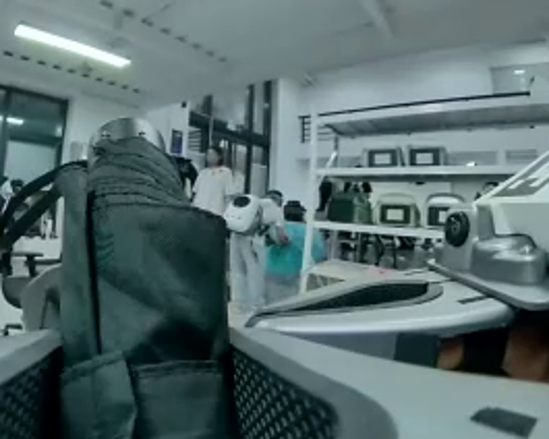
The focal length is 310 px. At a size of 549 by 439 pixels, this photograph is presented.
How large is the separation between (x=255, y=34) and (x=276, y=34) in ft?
0.727

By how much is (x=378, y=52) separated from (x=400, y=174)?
150.7 cm

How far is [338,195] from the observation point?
9.106ft

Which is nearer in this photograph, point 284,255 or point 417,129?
point 417,129

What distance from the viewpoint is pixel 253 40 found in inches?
125.68

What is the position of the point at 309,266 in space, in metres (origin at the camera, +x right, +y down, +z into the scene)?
(0.292, 0.380, 2.719)

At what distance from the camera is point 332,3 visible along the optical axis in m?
2.560

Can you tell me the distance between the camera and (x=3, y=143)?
3.080 m

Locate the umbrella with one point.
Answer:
(148, 365)

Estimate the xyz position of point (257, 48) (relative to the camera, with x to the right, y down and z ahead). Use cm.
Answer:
(-8.3, -195.6, 339.1)

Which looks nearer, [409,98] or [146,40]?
[146,40]

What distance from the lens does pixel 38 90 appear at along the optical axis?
3316mm

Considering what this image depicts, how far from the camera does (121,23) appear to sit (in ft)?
7.747

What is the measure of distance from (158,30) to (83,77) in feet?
6.260

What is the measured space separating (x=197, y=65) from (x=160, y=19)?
2.806 ft

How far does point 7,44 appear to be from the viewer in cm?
245.0

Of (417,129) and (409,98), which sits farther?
(409,98)

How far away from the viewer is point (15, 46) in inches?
99.72
